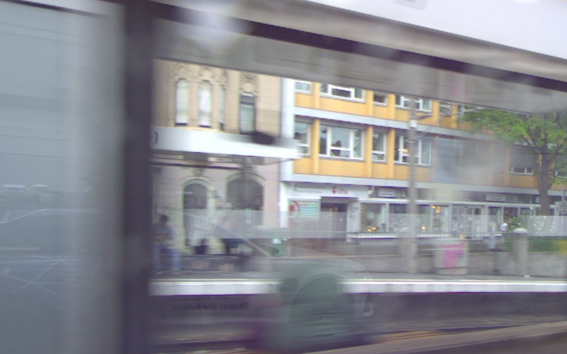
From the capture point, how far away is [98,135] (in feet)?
9.16

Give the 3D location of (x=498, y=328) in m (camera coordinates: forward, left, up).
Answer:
(12.97, -5.36, -3.65)

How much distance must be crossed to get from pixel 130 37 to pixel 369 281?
10.5 m

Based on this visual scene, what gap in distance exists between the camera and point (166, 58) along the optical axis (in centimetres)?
286

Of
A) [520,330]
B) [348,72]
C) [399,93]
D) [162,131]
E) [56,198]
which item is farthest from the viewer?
[520,330]

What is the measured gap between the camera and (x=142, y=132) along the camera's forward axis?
9.37 ft

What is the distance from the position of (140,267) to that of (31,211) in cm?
53

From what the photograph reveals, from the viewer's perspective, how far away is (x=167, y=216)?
302 cm

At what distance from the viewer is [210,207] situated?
9.95 ft

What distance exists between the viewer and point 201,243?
9.88 feet

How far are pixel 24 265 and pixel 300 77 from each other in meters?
2.96

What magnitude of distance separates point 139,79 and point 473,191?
2167 millimetres

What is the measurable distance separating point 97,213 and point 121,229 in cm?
13

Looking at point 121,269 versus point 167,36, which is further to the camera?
point 167,36

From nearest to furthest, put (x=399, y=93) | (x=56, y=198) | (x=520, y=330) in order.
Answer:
(x=56, y=198)
(x=399, y=93)
(x=520, y=330)

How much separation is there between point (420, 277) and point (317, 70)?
33.4 feet

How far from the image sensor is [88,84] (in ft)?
9.04

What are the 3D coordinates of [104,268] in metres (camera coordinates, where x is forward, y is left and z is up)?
(2.77, 0.83, -0.42)

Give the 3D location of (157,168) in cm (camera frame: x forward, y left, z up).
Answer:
(294, 62, 4)

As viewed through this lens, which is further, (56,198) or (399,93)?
(399,93)

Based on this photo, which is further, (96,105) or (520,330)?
(520,330)

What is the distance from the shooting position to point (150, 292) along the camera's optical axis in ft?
9.55

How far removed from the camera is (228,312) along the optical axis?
39.8 ft
